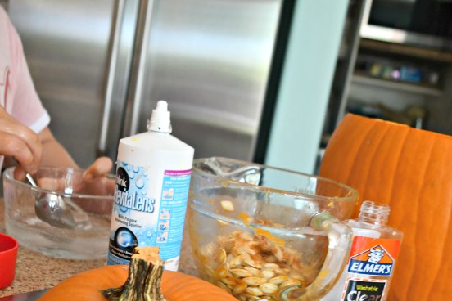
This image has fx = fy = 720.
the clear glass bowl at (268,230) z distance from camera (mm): 607
